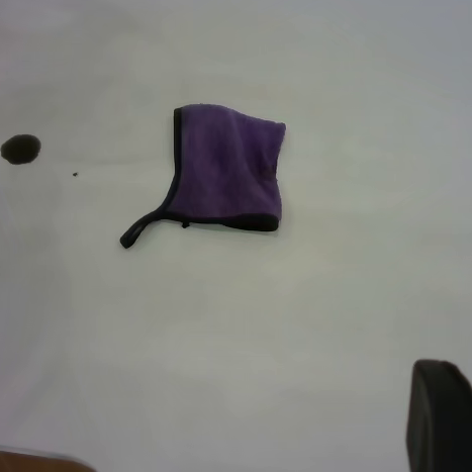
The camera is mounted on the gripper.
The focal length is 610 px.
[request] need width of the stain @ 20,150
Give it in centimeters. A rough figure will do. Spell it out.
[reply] Four centimetres.
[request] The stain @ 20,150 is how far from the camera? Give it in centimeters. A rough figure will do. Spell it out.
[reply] Fifty-nine centimetres.
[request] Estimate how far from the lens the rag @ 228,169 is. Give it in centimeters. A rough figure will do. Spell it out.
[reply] Fifty-seven centimetres.
